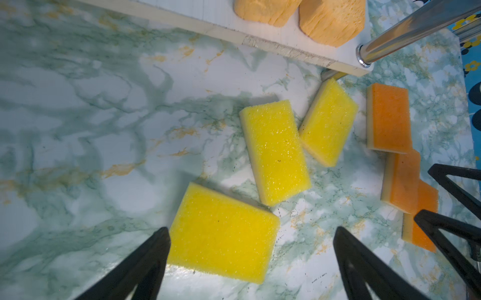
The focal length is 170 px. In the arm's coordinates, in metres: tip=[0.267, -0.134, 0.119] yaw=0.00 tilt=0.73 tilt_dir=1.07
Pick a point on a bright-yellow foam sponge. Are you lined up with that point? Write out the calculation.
Bright-yellow foam sponge: at (223, 231)
Where the gripper would land if lowered straight down: (214, 204)
Offset right in the image ~ 0.009 m
Offset up in the image ~ -0.026 m
Image right, in the arm's axes = (cos(yaw), sin(yaw)) = (cos(0.00), sin(0.00)) = (1.000, 0.000)
Image up, in the arm's axes = (-sin(yaw), cos(yaw)) = (0.000, 1.000)
Move = offset right * image right + offset up * image up = 0.009 * (1.000, 0.000) + (-0.026) * (0.000, 1.000) = (0.009, -0.026) m
Target = tip + move = (0.267, -0.134) + (0.009, -0.026) = (0.276, -0.160) m
Length of the move = sqrt(0.009**2 + (-0.026)**2) = 0.028 m
Lined up (within 0.02 m)? 0.028 >= 0.02, so no
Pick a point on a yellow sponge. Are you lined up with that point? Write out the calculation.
Yellow sponge: at (326, 126)
Where the gripper would land if lowered straight down: (214, 204)
Offset right in the image ~ 0.160 m
Offset up in the image ~ 0.091 m
Image right, in the arm's axes = (cos(yaw), sin(yaw)) = (cos(0.00), sin(0.00)) = (1.000, 0.000)
Image up, in the arm's axes = (-sin(yaw), cos(yaw)) = (0.000, 1.000)
Move = offset right * image right + offset up * image up = 0.160 * (1.000, 0.000) + 0.091 * (0.000, 1.000) = (0.160, 0.091) m
Target = tip + move = (0.267, -0.134) + (0.160, 0.091) = (0.427, -0.043) m
Length of the move = sqrt(0.160**2 + 0.091**2) = 0.184 m
Lined up (within 0.02 m)? 0.184 >= 0.02, so no
